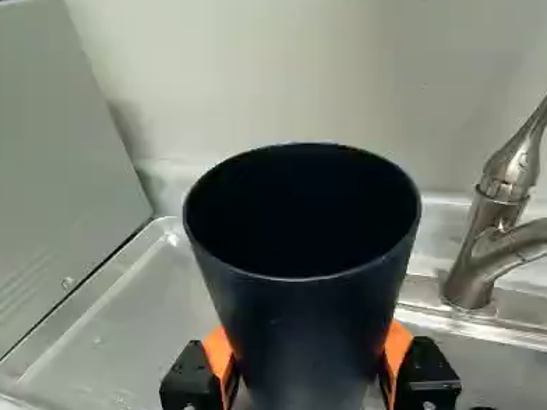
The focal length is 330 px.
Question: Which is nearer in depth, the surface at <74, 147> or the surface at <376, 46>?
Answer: The surface at <376, 46>.

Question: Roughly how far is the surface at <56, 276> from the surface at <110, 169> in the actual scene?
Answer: 15.8cm.

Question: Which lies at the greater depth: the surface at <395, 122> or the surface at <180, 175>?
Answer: The surface at <180, 175>.

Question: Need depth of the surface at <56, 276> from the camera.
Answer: 43.2cm.

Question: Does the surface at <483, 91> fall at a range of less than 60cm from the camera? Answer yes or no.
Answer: Yes.

